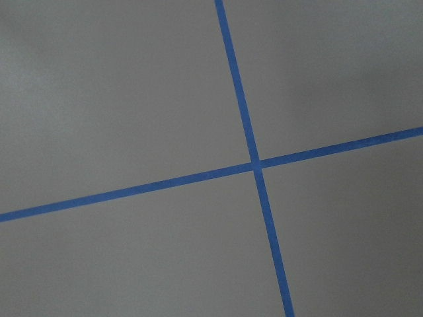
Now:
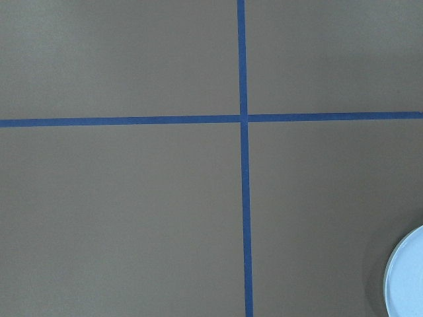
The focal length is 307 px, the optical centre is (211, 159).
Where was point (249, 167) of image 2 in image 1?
[273, 218]
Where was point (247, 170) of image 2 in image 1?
[271, 223]
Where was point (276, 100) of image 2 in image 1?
[288, 138]
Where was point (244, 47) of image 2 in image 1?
[242, 88]
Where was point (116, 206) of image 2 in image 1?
[134, 289]
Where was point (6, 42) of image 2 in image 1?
out of view
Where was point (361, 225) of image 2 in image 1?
[414, 262]
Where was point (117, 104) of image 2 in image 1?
[116, 175]
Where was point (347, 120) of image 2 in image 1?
[372, 145]
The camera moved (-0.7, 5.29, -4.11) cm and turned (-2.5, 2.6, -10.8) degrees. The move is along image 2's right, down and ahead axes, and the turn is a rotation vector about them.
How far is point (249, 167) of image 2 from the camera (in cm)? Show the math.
Match in image 1: (273, 218)
Lens distortion: small
With the camera's turn undone = (273, 218) rotated by (2.5, -2.6, 10.8) degrees = (248, 213)
Disparity in y = 213 - 167 = 46 px
Pixels from centre = 213 - 159 = 54 px
Depth = (focal length * move down - pixels from centre * move ahead) / disparity = (307 * 5.29 - 54 * (-4.11)) / 46 = (1624.03 - (-221.94)) / 46 = 1845.97 / 46 = 40.1 cm
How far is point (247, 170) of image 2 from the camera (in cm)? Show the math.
Match in image 1: (271, 223)
Lens distortion: small
With the camera's turn undone = (271, 223) rotated by (2.5, -2.6, 10.8) degrees = (245, 217)
Disparity in y = 217 - 170 = 47 px
Pixels from centre = 217 - 159 = 58 px
Depth = (focal length * move down - pixels from centre * move ahead) / disparity = (307 * 5.29 - 58 * (-4.11)) / 47 = (1624.03 - (-238.38)) / 47 = 1862.41 / 47 = 39.6 cm
